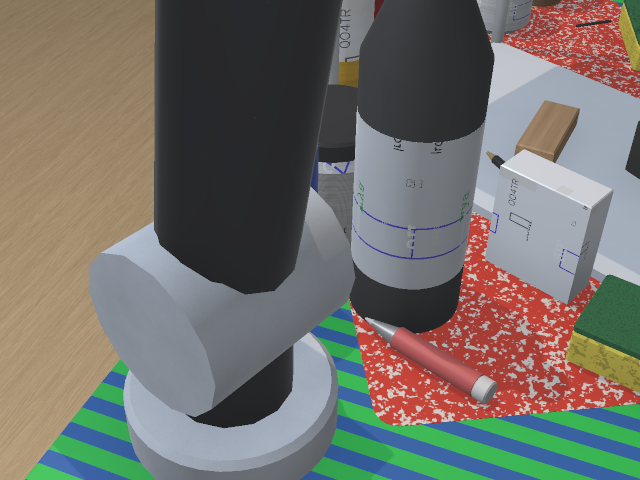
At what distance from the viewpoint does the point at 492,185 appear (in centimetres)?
70.6

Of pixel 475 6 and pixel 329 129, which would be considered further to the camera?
pixel 329 129

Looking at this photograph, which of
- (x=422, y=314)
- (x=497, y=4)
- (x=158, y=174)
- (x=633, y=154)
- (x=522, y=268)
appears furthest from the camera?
(x=497, y=4)

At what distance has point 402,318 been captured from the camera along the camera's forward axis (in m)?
0.576

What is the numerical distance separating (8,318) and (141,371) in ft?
5.008

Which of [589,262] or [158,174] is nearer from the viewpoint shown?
[158,174]

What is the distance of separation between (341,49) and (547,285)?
303mm

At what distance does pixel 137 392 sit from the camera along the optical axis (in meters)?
0.498

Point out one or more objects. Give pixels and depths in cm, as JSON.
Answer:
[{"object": "marker", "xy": [437, 361], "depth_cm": 54.7}]

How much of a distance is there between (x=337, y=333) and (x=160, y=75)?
0.278 m

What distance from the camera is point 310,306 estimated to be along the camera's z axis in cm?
44.5

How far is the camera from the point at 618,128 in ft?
2.544

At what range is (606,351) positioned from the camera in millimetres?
542

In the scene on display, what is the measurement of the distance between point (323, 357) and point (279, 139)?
20.1 cm

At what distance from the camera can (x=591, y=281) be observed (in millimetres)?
628

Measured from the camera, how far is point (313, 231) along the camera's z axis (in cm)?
44.4

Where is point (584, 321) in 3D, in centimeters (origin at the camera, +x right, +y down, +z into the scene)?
(16.5, 5.1, 54.9)

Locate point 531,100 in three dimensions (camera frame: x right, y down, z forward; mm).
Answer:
(195, -129, 812)
